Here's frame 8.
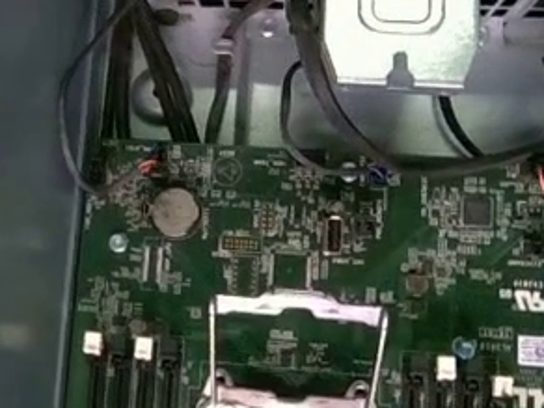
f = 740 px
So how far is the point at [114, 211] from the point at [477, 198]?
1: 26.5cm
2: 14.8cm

2

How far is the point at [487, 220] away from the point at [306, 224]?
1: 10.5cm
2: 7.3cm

2

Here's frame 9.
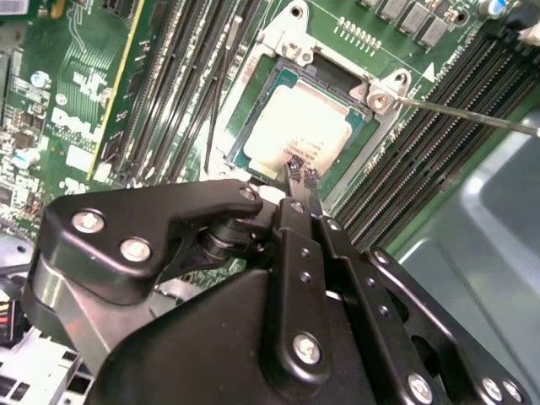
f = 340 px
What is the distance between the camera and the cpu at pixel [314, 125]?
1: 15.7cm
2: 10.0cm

1

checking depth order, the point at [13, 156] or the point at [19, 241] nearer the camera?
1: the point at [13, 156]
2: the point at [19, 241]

1

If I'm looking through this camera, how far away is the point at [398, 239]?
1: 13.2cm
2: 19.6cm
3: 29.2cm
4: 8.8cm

2

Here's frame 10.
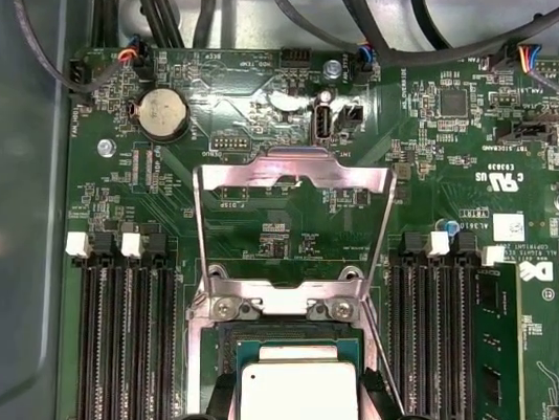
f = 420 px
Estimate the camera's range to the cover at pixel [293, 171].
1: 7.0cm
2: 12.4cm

2

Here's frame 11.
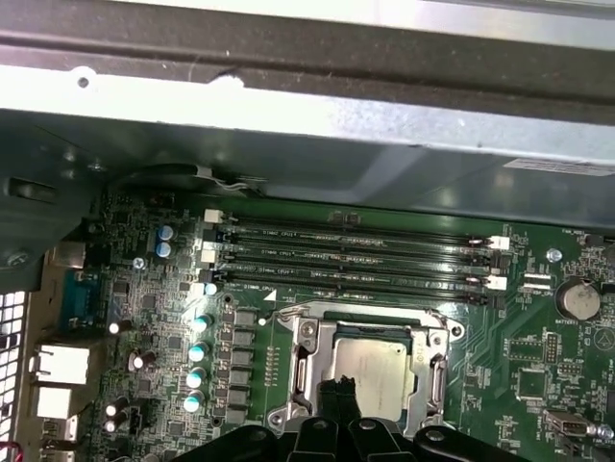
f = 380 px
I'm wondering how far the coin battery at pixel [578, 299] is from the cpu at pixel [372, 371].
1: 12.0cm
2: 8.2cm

1

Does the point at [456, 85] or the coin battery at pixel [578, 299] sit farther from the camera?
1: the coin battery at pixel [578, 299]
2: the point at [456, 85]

1

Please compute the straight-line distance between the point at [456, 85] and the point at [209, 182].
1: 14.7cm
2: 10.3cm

1

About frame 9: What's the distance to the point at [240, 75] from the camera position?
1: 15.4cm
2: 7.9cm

1

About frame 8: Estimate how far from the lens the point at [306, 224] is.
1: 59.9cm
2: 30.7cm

2

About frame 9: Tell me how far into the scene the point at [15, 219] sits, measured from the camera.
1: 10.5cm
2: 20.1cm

2

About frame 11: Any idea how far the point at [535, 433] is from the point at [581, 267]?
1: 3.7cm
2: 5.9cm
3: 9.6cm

3

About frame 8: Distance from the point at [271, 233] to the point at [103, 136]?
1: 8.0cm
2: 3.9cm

1

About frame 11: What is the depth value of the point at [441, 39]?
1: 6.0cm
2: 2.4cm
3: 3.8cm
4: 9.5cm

1

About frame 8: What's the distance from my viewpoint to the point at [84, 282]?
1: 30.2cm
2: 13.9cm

1

